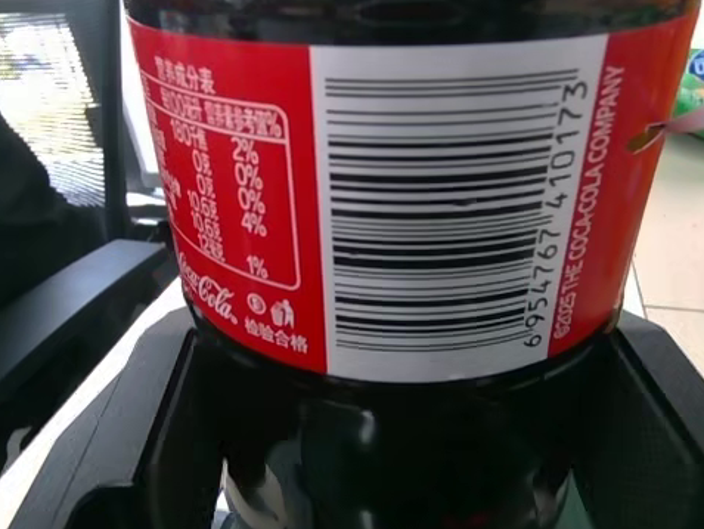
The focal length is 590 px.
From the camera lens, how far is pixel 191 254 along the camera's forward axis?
0.208ft

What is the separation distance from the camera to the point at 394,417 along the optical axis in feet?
0.202

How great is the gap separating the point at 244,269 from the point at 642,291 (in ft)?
0.903

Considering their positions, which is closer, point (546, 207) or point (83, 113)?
point (546, 207)

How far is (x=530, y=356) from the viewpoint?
6.2 centimetres

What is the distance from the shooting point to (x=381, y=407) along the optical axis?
0.061m

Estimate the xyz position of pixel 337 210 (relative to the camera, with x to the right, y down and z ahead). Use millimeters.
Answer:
(-1, -5, 53)

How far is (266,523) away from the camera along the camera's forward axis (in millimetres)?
80

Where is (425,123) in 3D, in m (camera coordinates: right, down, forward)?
(0.006, -0.012, 0.051)

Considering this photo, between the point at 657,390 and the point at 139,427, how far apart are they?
0.186 feet

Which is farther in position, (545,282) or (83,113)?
(83,113)

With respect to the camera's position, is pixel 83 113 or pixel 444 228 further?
pixel 83 113

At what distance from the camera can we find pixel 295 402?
0.063 m

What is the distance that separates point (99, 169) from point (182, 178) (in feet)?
2.306

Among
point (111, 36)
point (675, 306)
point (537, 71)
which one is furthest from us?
point (111, 36)

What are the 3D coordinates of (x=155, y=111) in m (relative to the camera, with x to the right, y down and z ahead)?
(-0.021, -0.016, 0.060)

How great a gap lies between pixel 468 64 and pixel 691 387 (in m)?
0.044

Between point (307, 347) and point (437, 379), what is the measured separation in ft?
0.044

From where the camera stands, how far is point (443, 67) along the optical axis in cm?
5.0

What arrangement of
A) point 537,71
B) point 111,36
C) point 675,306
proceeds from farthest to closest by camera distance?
1. point 111,36
2. point 675,306
3. point 537,71

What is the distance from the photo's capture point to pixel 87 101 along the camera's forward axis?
65.1 centimetres

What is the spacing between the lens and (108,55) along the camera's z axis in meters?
0.607
